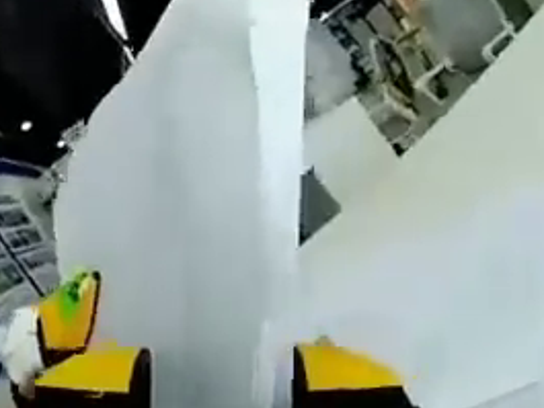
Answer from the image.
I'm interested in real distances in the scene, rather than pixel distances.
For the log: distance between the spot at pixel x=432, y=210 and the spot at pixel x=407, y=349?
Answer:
The estimated distance from the spot at pixel x=407, y=349 to the spot at pixel x=432, y=210 is 17.1 cm.
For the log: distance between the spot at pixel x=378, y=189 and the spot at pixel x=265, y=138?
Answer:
The estimated distance from the spot at pixel x=265, y=138 to the spot at pixel x=378, y=189 is 43.6 cm.
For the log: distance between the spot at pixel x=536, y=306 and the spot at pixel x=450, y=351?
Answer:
The estimated distance from the spot at pixel x=450, y=351 to the spot at pixel x=536, y=306 is 4.9 cm.
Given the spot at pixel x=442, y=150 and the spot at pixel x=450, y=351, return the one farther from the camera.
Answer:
In this photo, of the spot at pixel x=442, y=150 and the spot at pixel x=450, y=351, the more distant one is the spot at pixel x=442, y=150.
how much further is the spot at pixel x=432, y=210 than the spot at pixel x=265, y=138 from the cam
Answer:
Taking the spot at pixel x=265, y=138 as the reference, the spot at pixel x=432, y=210 is farther away by 25.1 cm.
